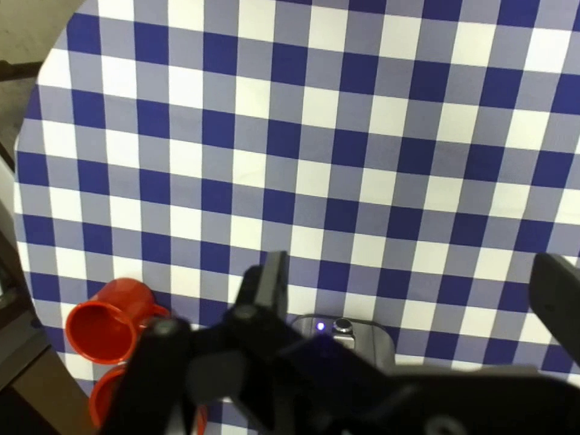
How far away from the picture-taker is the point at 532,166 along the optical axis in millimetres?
505

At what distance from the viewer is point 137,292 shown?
621mm

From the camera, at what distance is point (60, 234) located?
2.062 ft

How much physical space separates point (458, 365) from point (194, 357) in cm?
58.9

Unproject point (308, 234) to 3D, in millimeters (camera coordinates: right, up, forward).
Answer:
(24, -22, 574)

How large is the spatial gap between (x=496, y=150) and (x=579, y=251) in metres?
0.17

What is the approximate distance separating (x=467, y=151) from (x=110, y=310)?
0.51 meters

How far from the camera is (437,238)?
54.9 cm

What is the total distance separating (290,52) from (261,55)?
33 millimetres

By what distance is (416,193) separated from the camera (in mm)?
534

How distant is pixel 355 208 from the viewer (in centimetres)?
55.2

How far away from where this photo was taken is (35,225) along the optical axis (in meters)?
0.63

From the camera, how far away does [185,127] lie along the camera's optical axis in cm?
54.9

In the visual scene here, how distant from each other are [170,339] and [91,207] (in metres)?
0.56

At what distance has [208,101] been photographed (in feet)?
1.75

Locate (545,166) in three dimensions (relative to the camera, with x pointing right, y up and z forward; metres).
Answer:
(0.302, 0.060, 0.503)

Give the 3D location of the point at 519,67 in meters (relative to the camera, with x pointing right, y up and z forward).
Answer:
(0.254, 0.166, 0.474)

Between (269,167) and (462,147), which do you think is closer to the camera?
(462,147)

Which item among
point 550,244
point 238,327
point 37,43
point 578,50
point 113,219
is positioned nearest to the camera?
point 238,327

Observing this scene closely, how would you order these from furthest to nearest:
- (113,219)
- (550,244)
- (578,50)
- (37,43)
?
1. (37,43)
2. (113,219)
3. (550,244)
4. (578,50)

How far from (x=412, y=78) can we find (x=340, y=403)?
0.47 m

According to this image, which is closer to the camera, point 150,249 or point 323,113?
point 323,113

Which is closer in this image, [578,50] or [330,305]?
[578,50]
